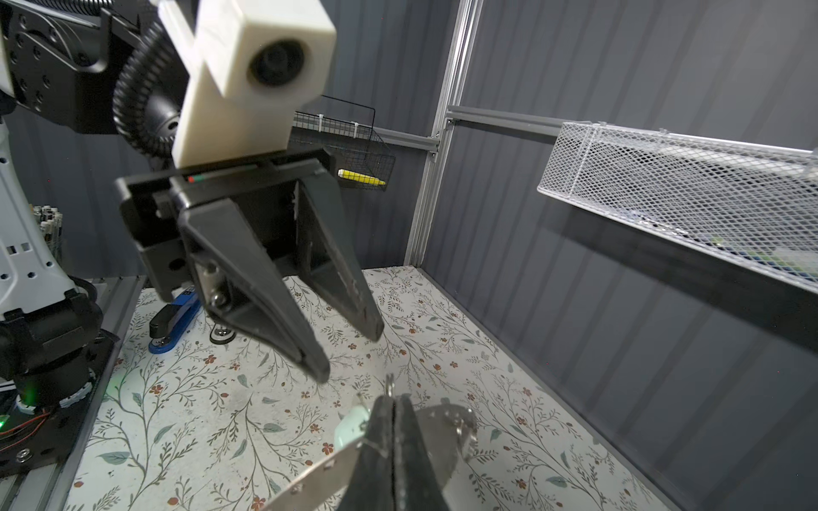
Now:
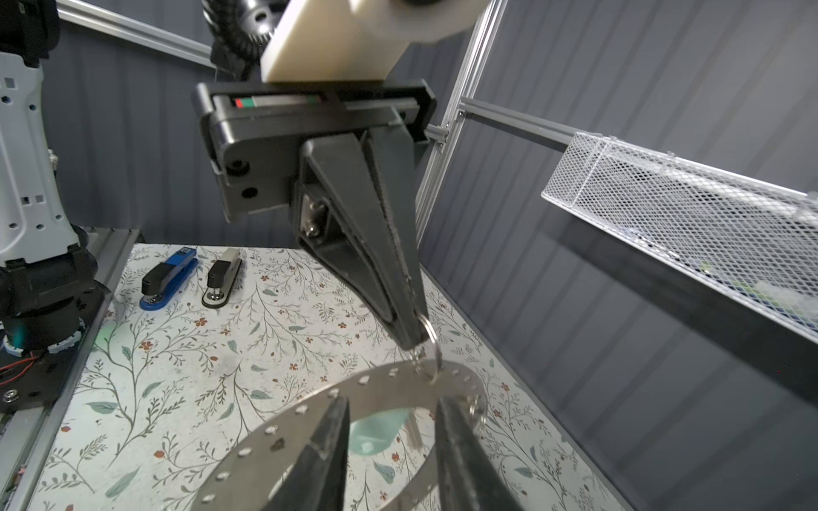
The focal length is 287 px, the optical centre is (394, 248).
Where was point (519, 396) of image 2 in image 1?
[542, 400]
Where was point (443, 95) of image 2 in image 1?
[430, 107]
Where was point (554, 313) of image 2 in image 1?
[567, 308]
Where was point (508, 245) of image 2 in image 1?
[512, 245]
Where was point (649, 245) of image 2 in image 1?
[654, 225]
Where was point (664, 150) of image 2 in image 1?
[656, 128]
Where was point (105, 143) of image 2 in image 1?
[107, 195]
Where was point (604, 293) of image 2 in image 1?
[617, 281]
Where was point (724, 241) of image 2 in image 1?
[733, 210]
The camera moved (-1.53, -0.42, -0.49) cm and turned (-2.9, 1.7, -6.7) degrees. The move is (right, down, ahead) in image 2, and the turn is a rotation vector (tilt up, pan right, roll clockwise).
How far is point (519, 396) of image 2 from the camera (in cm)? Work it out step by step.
In image 1: (542, 400)
Lens distortion: small, but non-square pixels can throw off triangulation
Depth ≈ 58.2 cm
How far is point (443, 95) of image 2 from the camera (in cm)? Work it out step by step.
In image 1: (430, 107)
Lens distortion: small, but non-square pixels can throw off triangulation
Depth ≈ 80.4 cm
